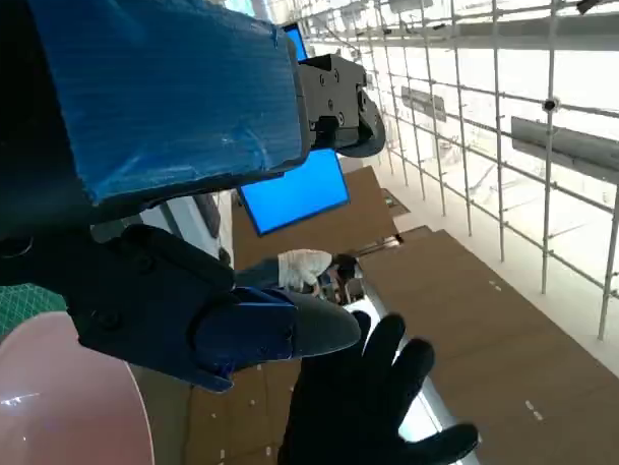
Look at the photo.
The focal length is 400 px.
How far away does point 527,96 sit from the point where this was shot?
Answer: 2.975m
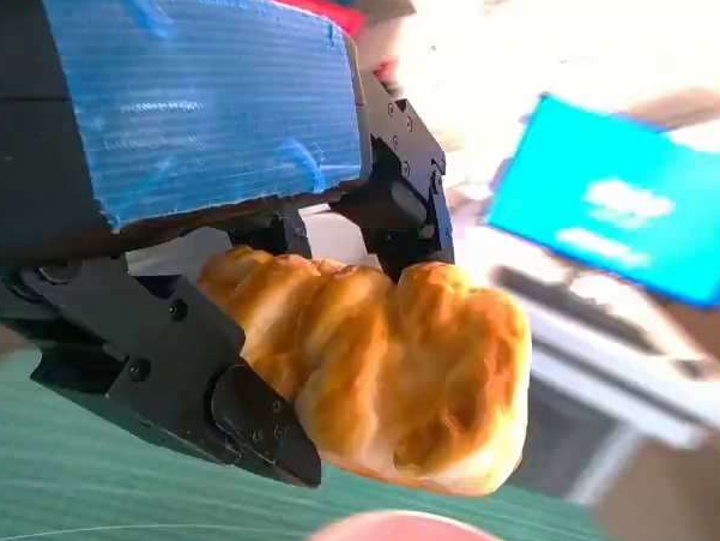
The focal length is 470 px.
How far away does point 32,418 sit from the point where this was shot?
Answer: 0.334m
